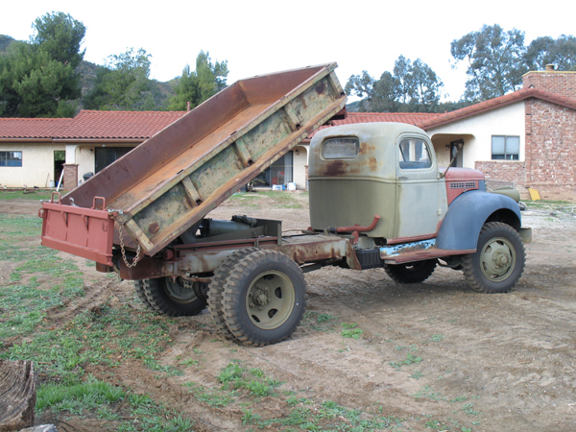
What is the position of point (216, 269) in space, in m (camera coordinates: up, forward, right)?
(-0.55, 5.37, -0.74)

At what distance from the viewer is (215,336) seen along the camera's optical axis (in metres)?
5.62

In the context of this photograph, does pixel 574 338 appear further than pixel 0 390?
Yes

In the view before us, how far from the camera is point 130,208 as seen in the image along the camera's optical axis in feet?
14.7

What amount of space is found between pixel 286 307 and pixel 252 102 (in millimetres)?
2934

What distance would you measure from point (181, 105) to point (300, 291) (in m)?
33.2

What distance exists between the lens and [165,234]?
4789 mm

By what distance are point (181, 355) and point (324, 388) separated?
4.97ft

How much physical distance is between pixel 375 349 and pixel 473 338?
3.54ft

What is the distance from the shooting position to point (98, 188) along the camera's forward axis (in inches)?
227

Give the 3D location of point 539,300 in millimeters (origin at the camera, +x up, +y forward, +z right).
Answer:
(-1127, 6883, 3331)

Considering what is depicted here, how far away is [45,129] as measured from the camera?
86.5ft

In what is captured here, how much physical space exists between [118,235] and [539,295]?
225 inches

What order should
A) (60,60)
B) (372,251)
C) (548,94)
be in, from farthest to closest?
1. (60,60)
2. (548,94)
3. (372,251)

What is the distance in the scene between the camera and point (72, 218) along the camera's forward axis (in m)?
5.05

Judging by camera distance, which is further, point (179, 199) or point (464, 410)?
point (179, 199)

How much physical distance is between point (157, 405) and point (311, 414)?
1.14 metres

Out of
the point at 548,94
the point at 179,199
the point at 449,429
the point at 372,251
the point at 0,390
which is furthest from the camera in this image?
the point at 548,94

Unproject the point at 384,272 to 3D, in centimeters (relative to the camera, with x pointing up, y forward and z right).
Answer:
(-101, 937, 174)

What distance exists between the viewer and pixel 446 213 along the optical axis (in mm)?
7047

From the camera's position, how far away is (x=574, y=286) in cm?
784

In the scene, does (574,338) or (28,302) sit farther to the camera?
(28,302)

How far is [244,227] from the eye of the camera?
239 inches
